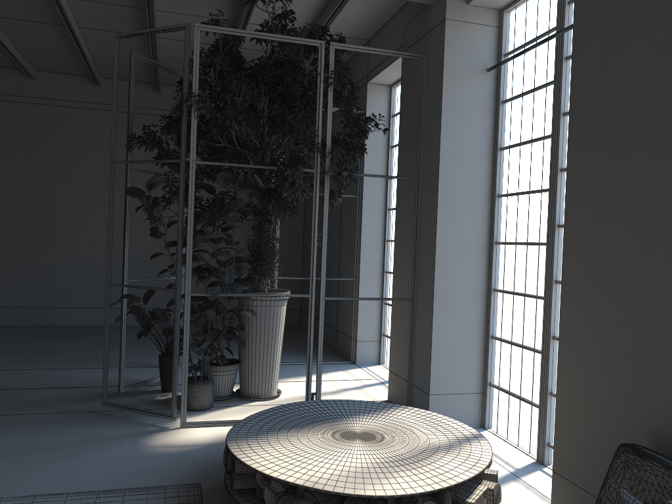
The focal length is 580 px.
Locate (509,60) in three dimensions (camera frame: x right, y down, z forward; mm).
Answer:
(1452, -1601, 4870)

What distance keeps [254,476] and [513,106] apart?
3642 mm

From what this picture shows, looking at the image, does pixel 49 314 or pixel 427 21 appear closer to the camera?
pixel 427 21

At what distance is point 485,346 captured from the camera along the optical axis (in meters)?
5.26

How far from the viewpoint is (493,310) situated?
5218 millimetres

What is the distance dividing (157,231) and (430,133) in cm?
259

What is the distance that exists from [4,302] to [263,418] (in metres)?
7.63

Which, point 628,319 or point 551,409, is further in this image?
point 551,409

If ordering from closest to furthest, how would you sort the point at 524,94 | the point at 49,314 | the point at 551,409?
the point at 551,409 → the point at 524,94 → the point at 49,314

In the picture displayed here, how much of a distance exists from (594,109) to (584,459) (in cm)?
194

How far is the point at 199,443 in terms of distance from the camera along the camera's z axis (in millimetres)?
4581

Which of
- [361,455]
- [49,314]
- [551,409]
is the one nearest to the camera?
[361,455]

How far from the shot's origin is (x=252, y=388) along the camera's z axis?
19.3 feet

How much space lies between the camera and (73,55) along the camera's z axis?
29.2 ft

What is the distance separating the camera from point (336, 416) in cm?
419

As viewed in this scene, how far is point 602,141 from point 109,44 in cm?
739

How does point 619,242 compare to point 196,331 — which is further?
point 196,331

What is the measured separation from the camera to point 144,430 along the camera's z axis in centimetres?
482

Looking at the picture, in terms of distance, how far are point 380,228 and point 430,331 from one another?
2.89 metres

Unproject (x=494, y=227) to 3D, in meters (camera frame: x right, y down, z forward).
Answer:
(1.42, -0.22, 5.20)

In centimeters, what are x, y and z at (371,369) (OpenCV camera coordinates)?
(46, 152, 755)

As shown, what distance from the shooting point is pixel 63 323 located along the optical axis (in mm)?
10041

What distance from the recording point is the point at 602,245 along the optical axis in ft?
10.3
